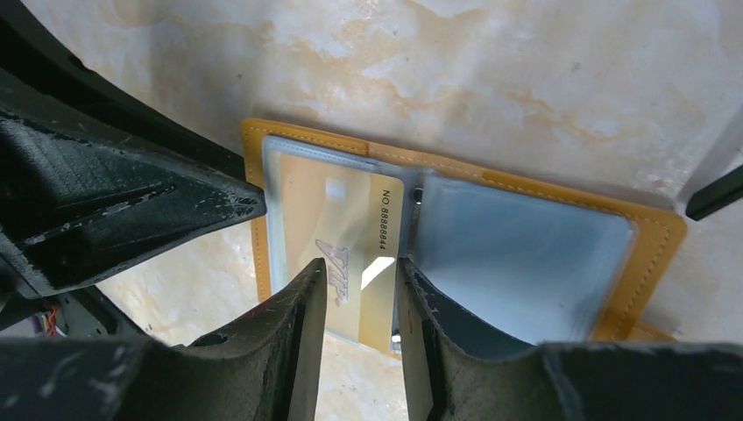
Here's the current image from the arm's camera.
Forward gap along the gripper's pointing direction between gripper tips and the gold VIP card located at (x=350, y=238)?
0.5 in.
